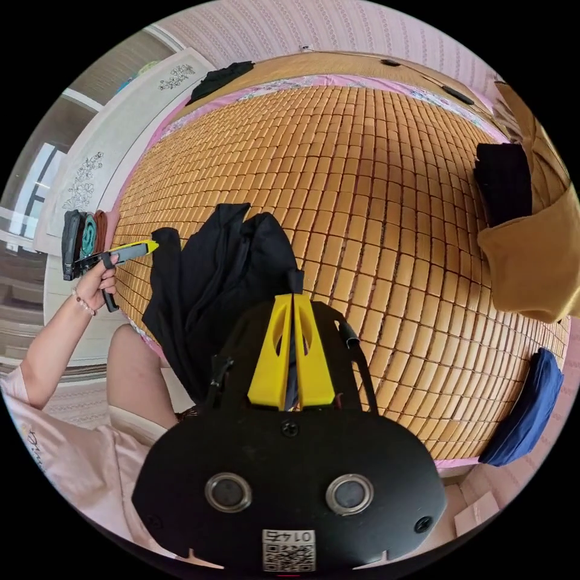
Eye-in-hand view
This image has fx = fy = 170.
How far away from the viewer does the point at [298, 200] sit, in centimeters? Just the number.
23.8
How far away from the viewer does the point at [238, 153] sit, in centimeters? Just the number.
29.3
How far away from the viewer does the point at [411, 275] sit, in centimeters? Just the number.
18.3
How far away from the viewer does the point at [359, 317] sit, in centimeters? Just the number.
19.8
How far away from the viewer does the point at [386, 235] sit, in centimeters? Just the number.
19.5
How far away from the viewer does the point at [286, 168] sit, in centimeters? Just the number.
25.3
